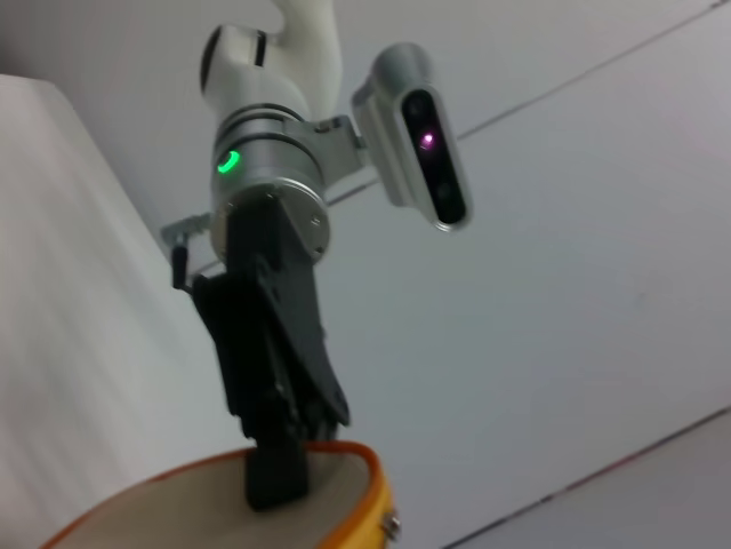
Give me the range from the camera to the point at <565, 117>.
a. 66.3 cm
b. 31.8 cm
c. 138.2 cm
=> a
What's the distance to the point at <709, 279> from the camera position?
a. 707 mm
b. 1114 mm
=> a
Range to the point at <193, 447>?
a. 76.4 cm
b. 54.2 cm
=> b
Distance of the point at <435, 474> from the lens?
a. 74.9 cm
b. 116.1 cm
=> a
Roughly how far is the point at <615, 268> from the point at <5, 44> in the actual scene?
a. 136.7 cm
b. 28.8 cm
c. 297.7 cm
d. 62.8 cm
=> d
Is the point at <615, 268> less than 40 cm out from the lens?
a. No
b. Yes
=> a
